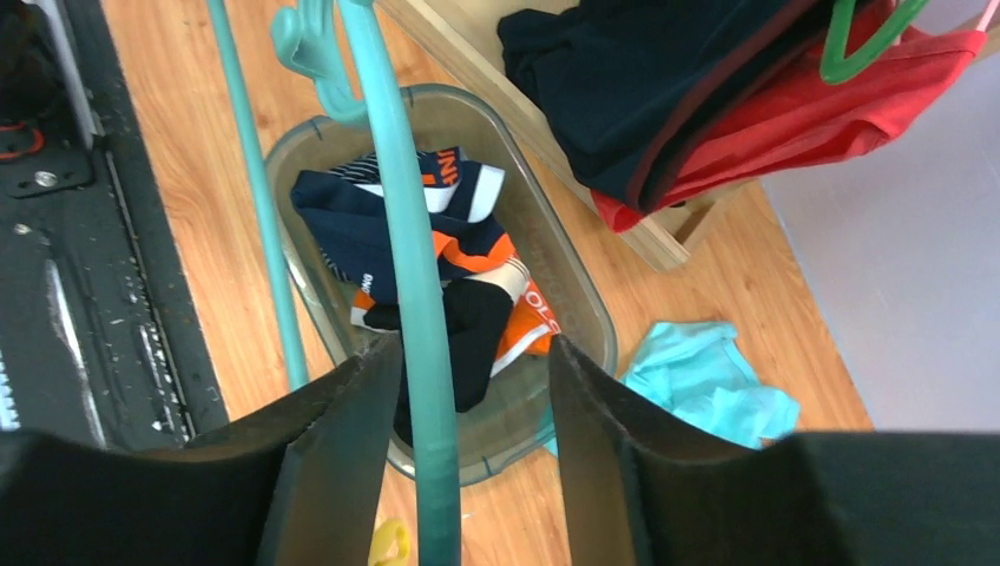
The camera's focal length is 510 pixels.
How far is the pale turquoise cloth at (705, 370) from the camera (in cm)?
58.0
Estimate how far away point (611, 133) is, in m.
0.465
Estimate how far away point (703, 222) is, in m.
0.596
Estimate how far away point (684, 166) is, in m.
0.418
